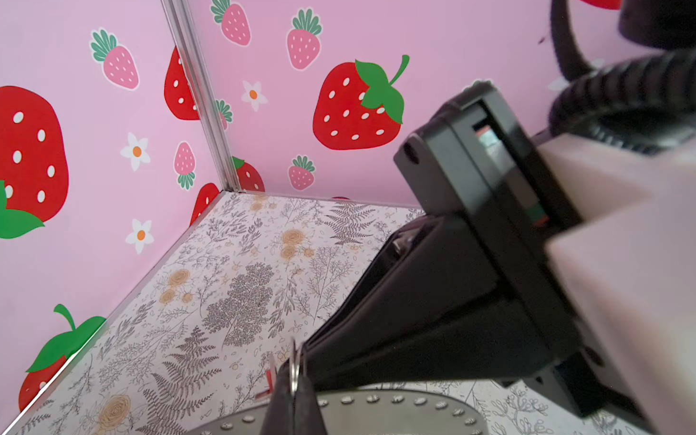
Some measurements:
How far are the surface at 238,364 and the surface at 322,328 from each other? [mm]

~353 millimeters

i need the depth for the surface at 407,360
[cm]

~10.3 centimeters

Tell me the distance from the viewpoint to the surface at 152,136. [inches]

~22.2 inches

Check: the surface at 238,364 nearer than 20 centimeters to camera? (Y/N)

N

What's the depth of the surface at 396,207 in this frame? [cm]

~66.2 centimeters

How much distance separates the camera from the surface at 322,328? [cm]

~12.9 centimeters

